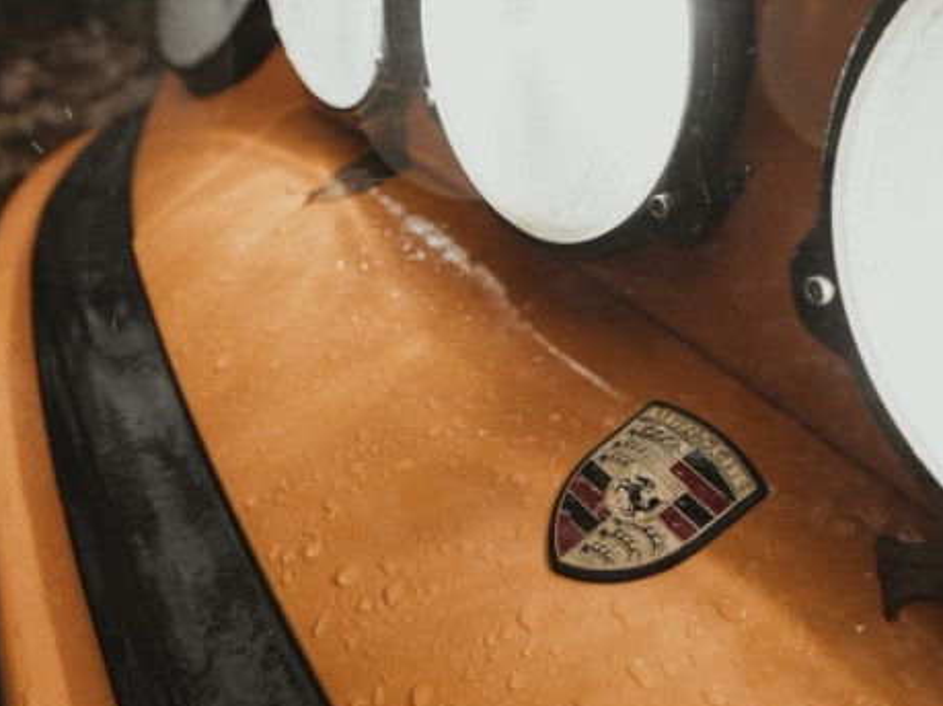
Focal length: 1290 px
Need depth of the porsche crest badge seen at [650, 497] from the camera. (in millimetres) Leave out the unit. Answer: 365
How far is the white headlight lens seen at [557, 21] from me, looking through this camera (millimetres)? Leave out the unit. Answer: 396
